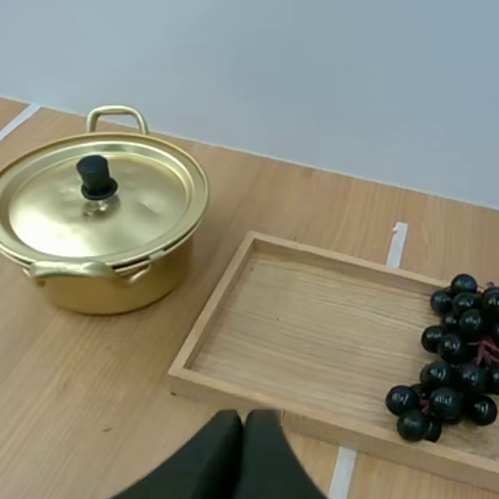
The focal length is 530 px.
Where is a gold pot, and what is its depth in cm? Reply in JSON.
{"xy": [98, 211], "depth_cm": 39.4}
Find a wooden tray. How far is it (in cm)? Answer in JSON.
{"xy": [305, 332], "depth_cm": 41.5}
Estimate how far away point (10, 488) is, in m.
0.327
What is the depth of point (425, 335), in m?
0.395
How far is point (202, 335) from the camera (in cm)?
39.0
